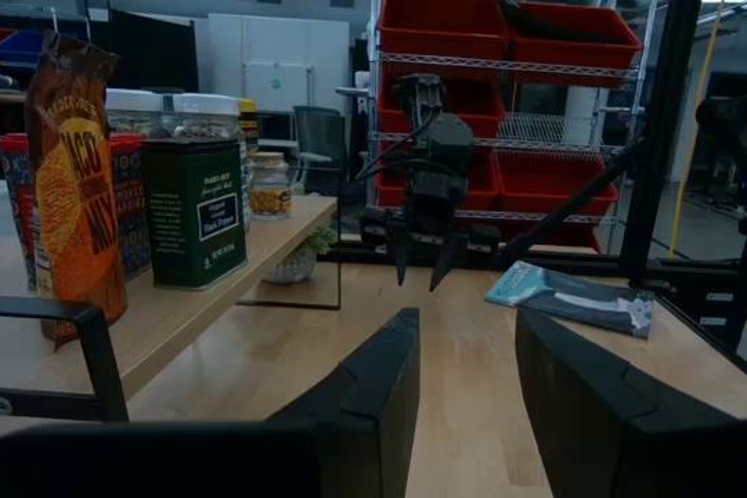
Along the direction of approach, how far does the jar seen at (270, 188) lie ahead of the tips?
302mm
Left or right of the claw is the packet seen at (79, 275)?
left
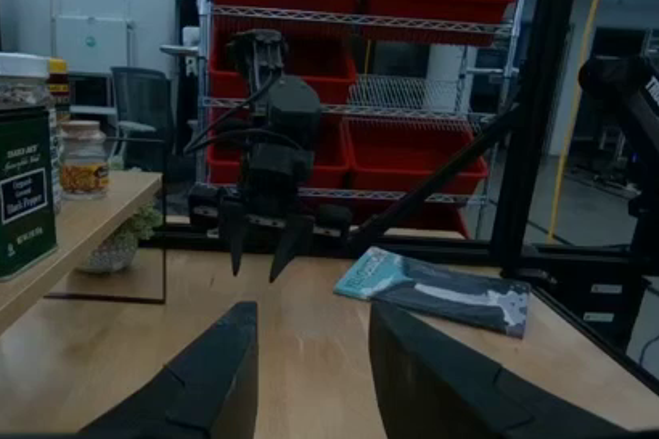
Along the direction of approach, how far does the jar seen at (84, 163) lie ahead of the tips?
302mm
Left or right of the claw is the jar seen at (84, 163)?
left
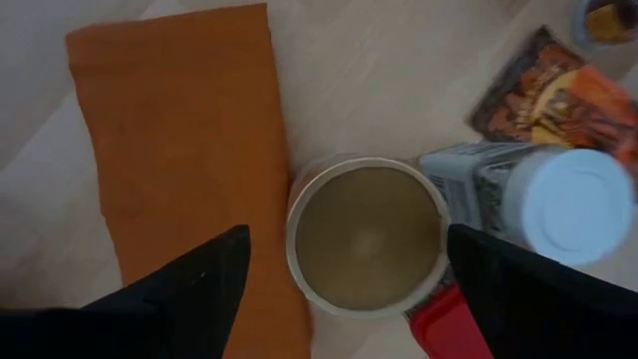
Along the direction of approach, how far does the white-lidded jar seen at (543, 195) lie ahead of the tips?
11mm
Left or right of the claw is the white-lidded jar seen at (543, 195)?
right
